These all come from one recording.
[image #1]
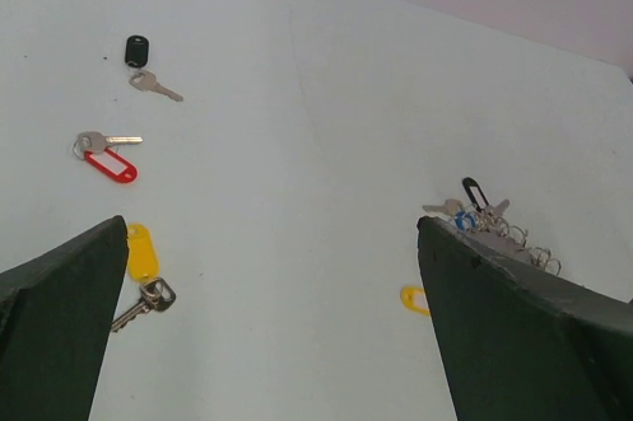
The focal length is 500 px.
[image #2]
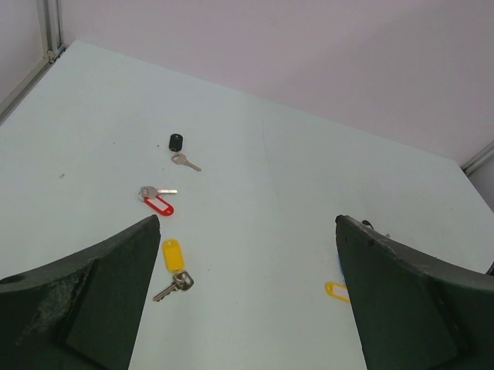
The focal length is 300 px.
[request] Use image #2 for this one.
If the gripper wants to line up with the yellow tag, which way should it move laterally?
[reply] Right
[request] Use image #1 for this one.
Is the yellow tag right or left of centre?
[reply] Left
